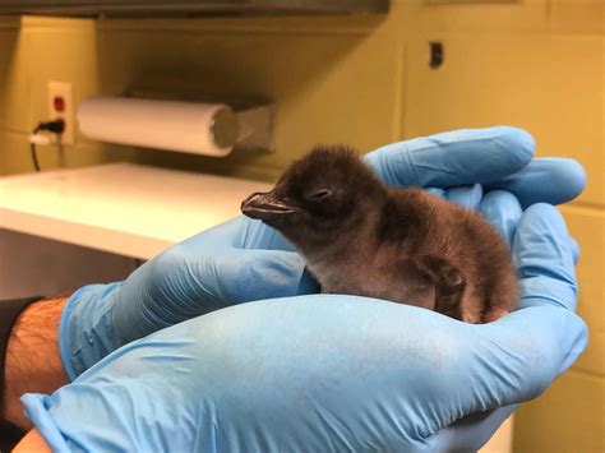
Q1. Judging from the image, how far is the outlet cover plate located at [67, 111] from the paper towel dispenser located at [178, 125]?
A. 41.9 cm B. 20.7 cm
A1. A

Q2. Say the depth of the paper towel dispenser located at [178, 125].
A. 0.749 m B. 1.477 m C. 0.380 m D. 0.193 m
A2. B

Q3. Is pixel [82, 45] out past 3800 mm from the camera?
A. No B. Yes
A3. A

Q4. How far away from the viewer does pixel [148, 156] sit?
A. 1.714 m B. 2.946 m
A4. A

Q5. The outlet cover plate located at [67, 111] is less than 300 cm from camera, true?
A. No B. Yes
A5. B

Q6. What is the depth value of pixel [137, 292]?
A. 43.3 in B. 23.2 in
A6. A

